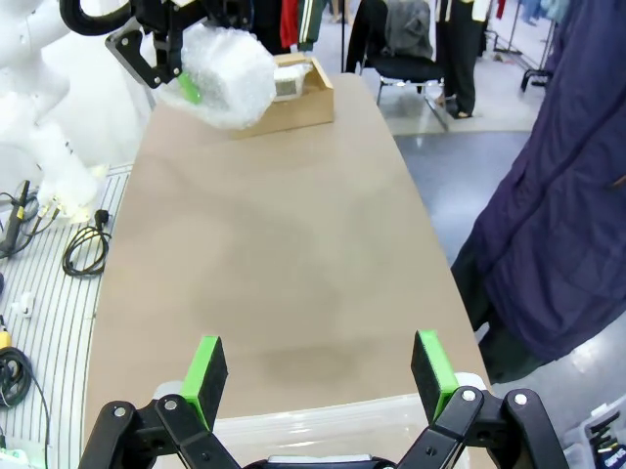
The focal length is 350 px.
**Question:** the depth at the surface at 383,292? Roughly is fine.
**Answer:** Approximately 21 inches.

**Question:** Please report the distance between the lens and the surface at 354,33. Roughly is fine.
**Answer:** It's 84 inches away.

**Question:** Could you estimate how far the surface at 358,229 is from the camera? Roughly is fine.
**Answer:** Around 24 inches.

**Question:** Depth reading at the surface at 430,131? Roughly is fine.
**Answer:** Around 88 inches.

**Question:** The surface at 261,319: less than 10 inches from camera? (yes/no)
**Answer:** No

**Question:** For this image, determine the depth of the surface at 201,244. Roughly is fine.
**Answer:** Depth: 24 inches.

